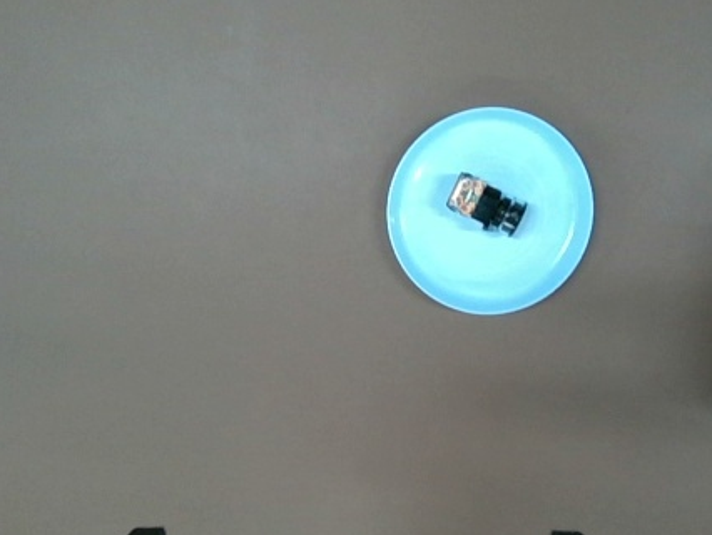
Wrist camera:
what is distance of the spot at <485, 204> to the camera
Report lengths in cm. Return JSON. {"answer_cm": 57.0}
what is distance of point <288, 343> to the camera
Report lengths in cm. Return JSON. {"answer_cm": 64.6}
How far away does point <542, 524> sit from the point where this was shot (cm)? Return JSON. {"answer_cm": 62.9}
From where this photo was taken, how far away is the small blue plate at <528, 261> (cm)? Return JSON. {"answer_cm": 59.9}
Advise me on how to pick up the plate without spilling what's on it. Grip it gently by the rim and keep it level as you lift so that the small item on it doesn't slide off.
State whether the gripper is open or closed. It looks open.
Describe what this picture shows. A round light blue plate holding a small black component with a clear end sits on a plain grey-brown surface, with two dark gripper tips just visible at the bottom edge.
